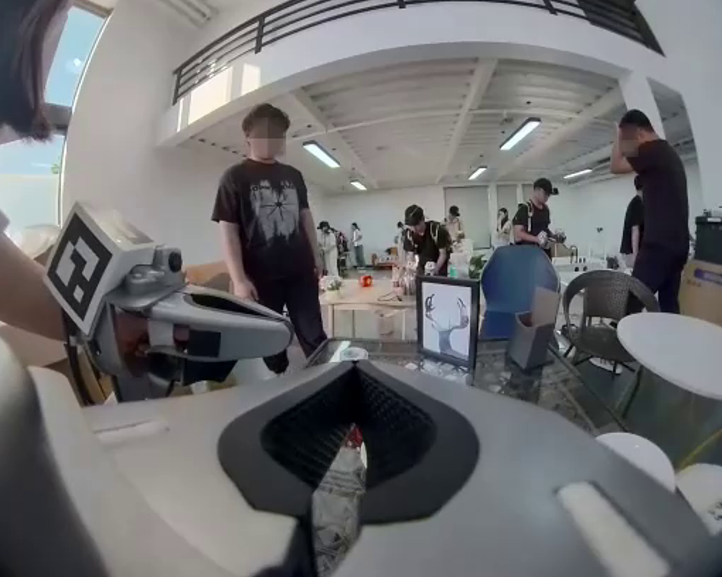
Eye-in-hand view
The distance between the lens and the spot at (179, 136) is 171 cm.
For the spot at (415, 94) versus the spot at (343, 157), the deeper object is the spot at (343, 157).
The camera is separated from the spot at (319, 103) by 200 cm.
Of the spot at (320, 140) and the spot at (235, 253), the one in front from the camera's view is the spot at (235, 253).
